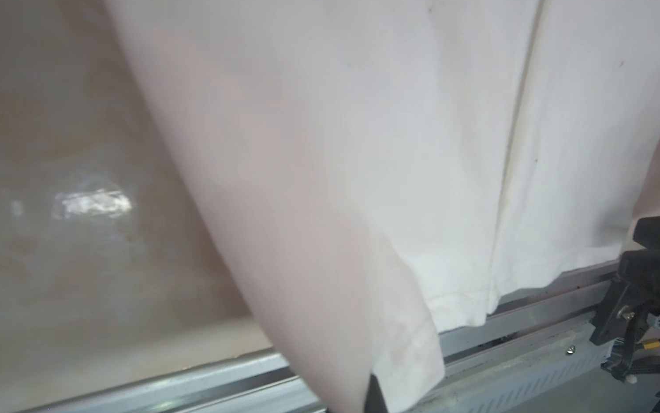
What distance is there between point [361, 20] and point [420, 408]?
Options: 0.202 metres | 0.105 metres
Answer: 0.202 metres
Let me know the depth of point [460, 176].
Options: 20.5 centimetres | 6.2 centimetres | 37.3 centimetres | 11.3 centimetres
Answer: 11.3 centimetres
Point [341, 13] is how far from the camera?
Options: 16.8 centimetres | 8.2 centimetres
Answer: 8.2 centimetres
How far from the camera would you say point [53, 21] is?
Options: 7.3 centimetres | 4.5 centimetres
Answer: 7.3 centimetres
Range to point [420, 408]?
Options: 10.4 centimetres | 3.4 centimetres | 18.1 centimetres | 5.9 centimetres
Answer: 18.1 centimetres
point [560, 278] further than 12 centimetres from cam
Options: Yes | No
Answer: Yes
